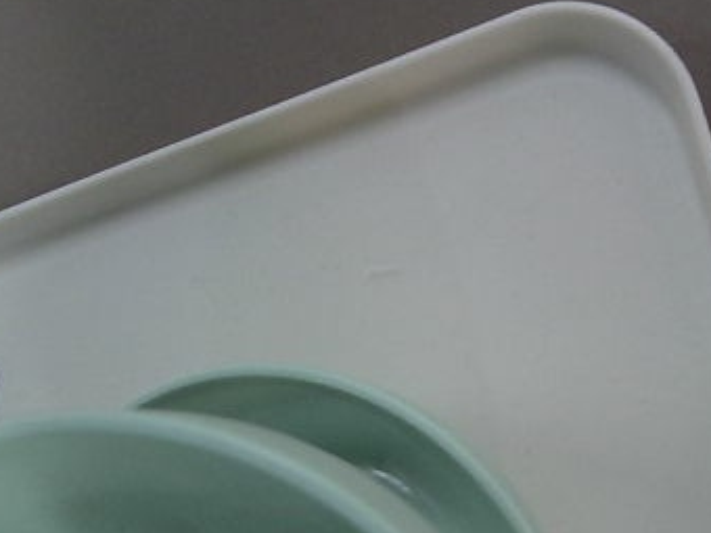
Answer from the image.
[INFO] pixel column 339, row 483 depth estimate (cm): 20
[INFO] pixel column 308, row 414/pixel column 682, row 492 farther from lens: pixel column 308, row 414
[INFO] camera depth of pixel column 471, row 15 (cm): 25
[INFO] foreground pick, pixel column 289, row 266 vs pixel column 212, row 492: pixel column 212, row 492
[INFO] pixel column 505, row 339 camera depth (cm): 24
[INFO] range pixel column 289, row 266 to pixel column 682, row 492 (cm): 12
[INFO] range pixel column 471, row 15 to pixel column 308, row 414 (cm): 11
